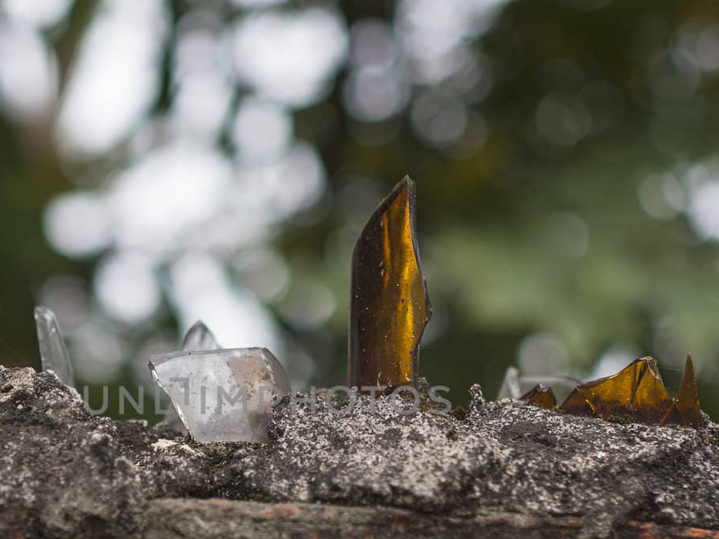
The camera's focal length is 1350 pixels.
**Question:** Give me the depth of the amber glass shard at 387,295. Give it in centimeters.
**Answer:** It's 47.7 cm away.

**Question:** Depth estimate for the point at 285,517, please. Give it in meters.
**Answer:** Approximately 0.421 m.

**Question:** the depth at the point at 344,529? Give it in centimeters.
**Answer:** Roughly 42.0 cm from the viewpoint.

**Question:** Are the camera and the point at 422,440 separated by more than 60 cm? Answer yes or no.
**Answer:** no

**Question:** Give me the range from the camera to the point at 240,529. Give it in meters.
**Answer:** The point at 240,529 sits about 0.419 m away.

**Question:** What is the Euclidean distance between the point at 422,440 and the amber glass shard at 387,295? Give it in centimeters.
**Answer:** About 6.2 cm.

